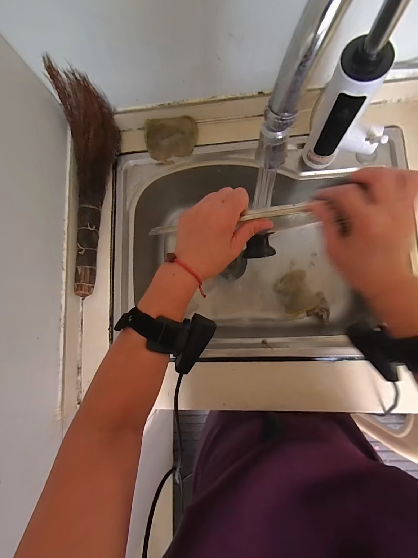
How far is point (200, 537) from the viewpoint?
0.573ft

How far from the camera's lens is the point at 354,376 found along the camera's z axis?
1.435ft

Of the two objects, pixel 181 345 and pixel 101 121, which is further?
pixel 101 121

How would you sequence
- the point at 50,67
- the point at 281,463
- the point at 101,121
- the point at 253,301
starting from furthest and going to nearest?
the point at 253,301 > the point at 101,121 > the point at 50,67 > the point at 281,463

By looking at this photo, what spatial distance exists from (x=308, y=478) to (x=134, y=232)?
1.590 ft

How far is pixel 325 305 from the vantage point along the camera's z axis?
60.0cm

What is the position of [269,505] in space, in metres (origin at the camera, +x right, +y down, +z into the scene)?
(0.048, 0.181, 0.197)

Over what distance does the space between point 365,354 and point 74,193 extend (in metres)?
0.57

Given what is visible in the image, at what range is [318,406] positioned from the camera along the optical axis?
44.2cm

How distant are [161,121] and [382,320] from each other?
1.735ft

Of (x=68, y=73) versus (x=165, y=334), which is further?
(x=68, y=73)

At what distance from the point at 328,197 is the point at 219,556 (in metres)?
0.31

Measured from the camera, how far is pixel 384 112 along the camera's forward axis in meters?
0.48

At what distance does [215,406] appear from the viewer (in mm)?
443

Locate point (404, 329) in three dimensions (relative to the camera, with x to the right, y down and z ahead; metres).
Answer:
(0.187, 0.048, 0.235)

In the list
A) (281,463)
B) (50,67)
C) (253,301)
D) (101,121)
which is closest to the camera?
(281,463)

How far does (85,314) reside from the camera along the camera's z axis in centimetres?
50.8

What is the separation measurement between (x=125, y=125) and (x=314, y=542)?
68.4 cm

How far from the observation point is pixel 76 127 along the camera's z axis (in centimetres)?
47.3

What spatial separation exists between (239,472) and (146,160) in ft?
1.83

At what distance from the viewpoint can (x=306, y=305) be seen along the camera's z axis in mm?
605

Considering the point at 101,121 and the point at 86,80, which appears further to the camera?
the point at 101,121

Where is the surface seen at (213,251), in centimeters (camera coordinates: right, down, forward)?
(0.5, -3.0, 27.5)
